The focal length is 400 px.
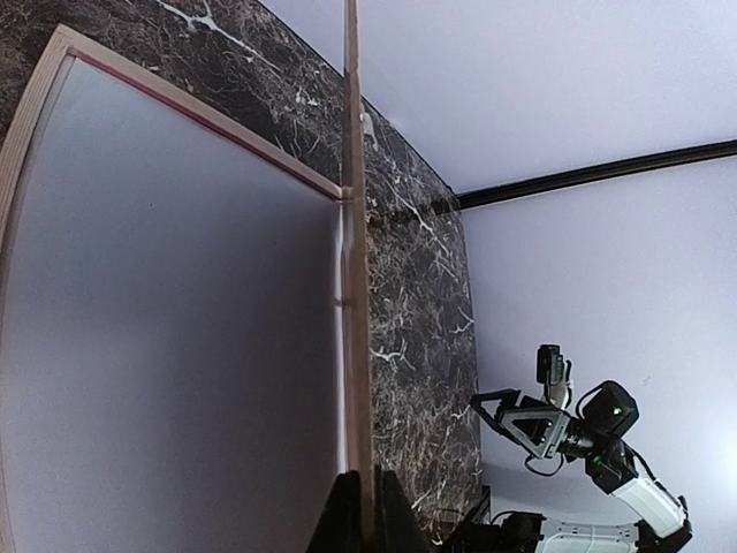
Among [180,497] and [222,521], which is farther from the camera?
[222,521]

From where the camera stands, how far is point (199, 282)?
0.263 meters

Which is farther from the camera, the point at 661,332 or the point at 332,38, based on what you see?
the point at 661,332

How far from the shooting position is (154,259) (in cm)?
23.2

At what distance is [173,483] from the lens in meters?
0.211

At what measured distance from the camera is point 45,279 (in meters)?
0.167

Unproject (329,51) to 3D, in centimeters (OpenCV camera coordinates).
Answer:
(-3.9, -30.9, 47.9)

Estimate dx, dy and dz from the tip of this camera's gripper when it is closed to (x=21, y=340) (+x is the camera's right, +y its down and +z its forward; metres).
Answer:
(-0.175, -0.022, 0.057)

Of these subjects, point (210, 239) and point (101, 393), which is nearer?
point (101, 393)

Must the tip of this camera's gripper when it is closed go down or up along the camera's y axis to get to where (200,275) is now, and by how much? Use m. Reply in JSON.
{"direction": "up", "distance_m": 0.055}

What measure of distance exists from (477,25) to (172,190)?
444mm

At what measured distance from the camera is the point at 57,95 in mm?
173

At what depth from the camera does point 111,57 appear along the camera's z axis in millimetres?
200

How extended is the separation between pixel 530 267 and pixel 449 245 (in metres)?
0.251

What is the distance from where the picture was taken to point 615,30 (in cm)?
41.2

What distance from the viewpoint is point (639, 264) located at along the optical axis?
0.752 m

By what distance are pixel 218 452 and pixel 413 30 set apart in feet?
1.722

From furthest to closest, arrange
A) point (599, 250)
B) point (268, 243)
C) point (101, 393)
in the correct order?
point (599, 250)
point (268, 243)
point (101, 393)

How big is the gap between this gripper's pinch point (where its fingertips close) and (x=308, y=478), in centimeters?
26.4

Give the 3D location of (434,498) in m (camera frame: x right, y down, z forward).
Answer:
(0.120, 0.346, 0.549)

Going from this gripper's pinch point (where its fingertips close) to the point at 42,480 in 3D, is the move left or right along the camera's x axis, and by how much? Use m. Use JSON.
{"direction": "left", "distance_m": 0.166}

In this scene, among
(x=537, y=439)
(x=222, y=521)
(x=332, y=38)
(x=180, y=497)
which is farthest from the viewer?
(x=332, y=38)

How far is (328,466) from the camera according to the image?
34.8 cm

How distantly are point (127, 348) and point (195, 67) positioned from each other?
0.749 ft

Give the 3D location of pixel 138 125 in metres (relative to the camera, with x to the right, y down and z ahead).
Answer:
(-0.151, -0.105, 0.228)

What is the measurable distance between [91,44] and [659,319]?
3.370 feet

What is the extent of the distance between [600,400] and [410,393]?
0.887ft
